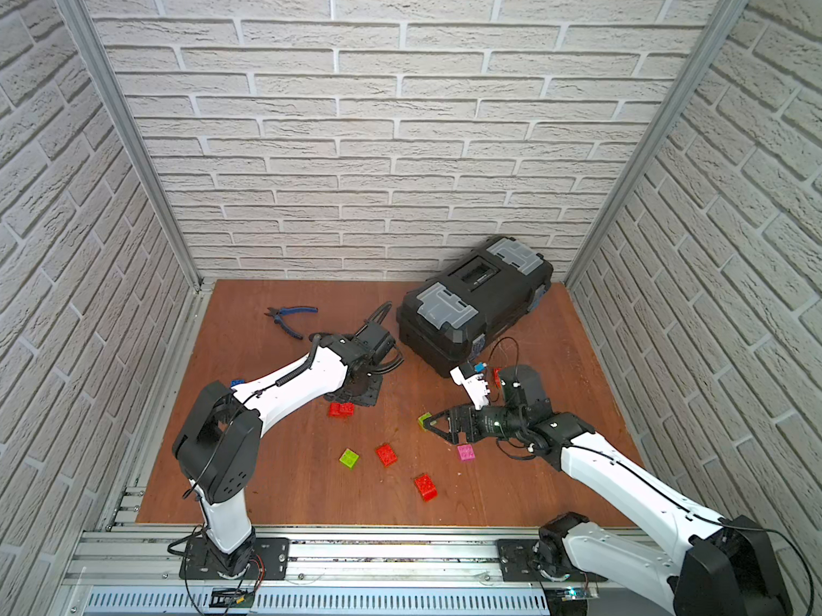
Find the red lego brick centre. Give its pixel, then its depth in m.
(386, 454), 0.878 m
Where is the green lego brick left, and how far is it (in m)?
(348, 458), 0.868 m
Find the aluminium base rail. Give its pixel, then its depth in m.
(334, 574), 0.748 m
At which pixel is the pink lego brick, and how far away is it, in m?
(465, 451), 0.881 m
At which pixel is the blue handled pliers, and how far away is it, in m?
(277, 315), 1.125 m
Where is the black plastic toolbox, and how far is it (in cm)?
(442, 323), 90.5 cm
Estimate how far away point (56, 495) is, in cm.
71.0
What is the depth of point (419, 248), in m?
1.18
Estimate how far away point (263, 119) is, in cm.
88.9
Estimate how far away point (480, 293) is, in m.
0.97
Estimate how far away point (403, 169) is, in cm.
98.8
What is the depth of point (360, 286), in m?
1.23
